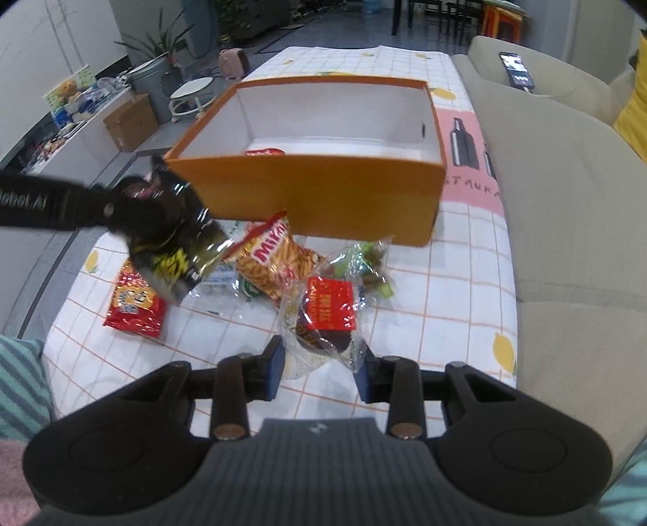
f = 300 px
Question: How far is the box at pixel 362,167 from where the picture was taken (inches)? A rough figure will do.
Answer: about 10in

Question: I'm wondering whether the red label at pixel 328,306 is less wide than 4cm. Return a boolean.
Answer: true

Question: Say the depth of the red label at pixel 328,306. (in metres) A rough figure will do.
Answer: about 0.13m

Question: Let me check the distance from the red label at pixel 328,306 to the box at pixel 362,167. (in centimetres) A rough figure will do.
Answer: about 17cm

